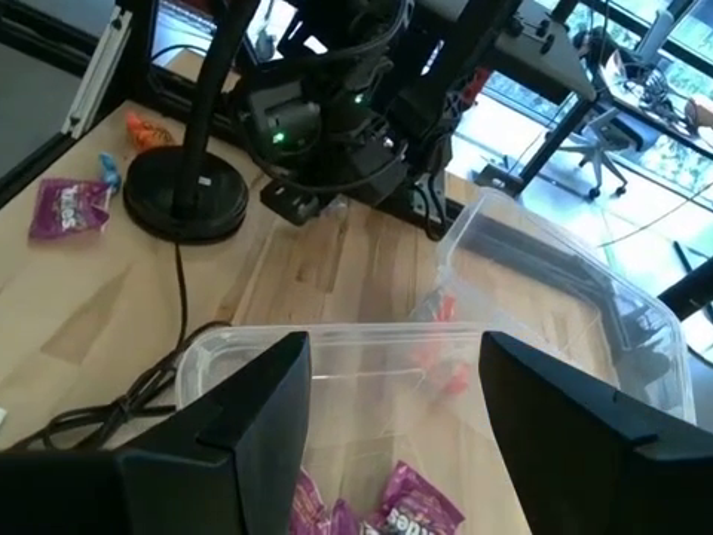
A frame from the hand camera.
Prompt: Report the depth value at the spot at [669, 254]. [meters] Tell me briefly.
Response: The range from the camera to the spot at [669, 254] is 3.112 m.

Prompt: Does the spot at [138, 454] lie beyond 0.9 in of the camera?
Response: yes

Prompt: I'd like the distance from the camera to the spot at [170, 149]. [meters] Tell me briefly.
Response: Seen from the camera, the spot at [170, 149] lies at a depth of 0.537 m.

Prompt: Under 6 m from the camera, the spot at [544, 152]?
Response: yes

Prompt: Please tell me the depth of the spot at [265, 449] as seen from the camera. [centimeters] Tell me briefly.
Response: In camera coordinates, the spot at [265, 449] has a depth of 7.0 cm.

